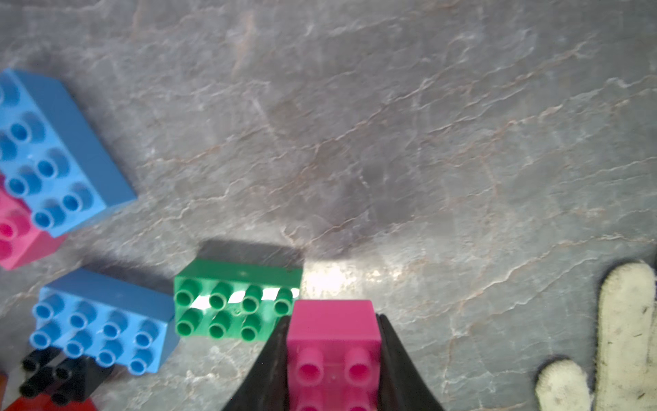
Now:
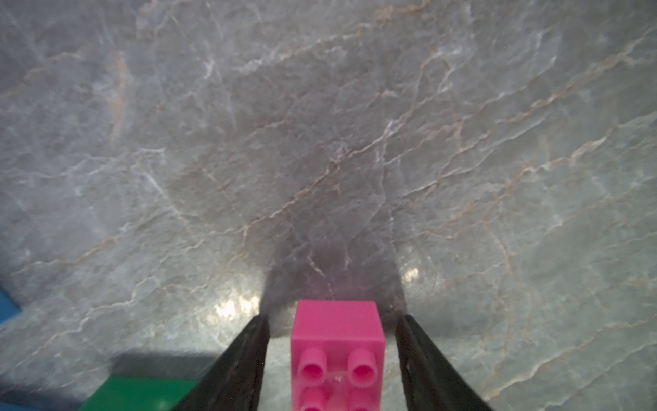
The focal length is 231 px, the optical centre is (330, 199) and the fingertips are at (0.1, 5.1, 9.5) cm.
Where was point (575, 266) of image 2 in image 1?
[539, 195]
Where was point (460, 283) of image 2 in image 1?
[461, 201]
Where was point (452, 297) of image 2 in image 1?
[455, 212]
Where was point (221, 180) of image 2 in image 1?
[305, 109]
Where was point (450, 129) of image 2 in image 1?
[463, 89]
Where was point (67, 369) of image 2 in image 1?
[163, 250]
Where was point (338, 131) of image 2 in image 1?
[390, 82]
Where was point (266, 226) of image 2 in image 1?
[332, 146]
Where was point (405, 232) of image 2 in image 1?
[427, 159]
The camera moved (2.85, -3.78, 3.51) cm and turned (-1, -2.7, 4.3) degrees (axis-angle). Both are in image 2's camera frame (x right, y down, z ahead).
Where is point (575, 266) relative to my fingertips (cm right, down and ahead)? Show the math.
Match in image 1: (539, 195)
Lens distortion: small
With the camera's turn undone = (539, 195) rotated by (1, 2.7, -4.3) degrees = (559, 174)
Disparity in y = 174 - 266 = -92 px
Pixels from centre = 174 - 199 = -25 px
Depth = (focal length * move down - pixels from centre * move ahead) / disparity = (231 * (-3.78) - (-25) * 3.51) / (-92) = (-873.18 - (-87.75)) / (-92) = -785.43 / (-92) = 8.5 cm
Right of the camera ≈ 9.1 cm
Down from the camera ≈ 2.3 cm
From the fingertips = (right, down, depth) - fingertips = (9.1, 2.3, 8.5) - (0.1, 5.1, 9.5) = (9.0, -2.8, -1.0) cm
Between the fingers? no
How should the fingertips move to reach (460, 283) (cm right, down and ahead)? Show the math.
Match in image 1: (461, 201)
Lens distortion: small
With the camera's turn undone = (461, 201) rotated by (1, 2.7, -4.3) degrees = (475, 186)
Disparity in y = 186 - 283 = -97 px
Pixels from centre = 186 - 199 = -13 px
Depth = (focal length * move down - pixels from centre * move ahead) / disparity = (231 * (-3.78) - (-13) * 3.51) / (-97) = (-873.18 - (-45.63)) / (-97) = -827.55 / (-97) = 8.5 cm
Right of the camera ≈ 4.8 cm
Down from the camera ≈ 2.9 cm
From the fingertips = (right, down, depth) - fingertips = (4.8, 2.9, 8.5) - (0.1, 5.1, 9.5) = (4.7, -2.2, -1.0) cm
Between the fingers? no
